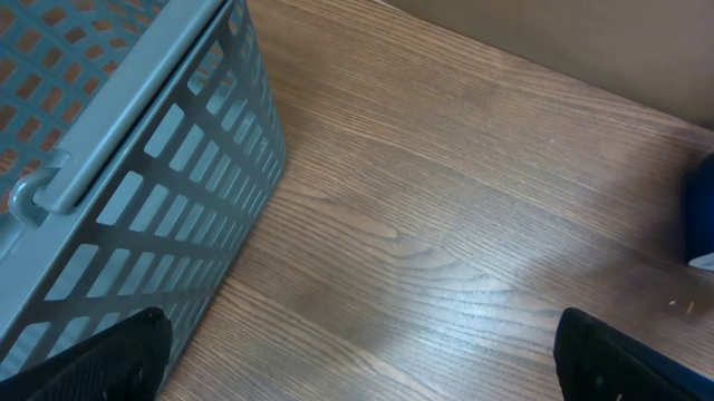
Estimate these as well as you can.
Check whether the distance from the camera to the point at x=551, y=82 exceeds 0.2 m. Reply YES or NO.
YES
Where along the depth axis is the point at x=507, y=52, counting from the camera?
43.6 cm
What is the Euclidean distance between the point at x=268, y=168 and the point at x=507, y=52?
31.8 cm
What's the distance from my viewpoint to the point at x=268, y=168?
34.0 cm
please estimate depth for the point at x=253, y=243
39.1 cm
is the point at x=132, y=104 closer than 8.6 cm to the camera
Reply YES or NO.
NO
